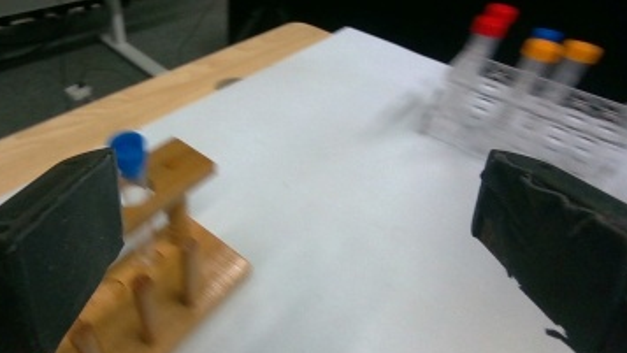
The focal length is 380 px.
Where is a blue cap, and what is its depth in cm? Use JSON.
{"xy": [129, 141], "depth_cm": 17.3}
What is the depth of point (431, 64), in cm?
54.0
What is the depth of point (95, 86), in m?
1.501
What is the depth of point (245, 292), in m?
0.251
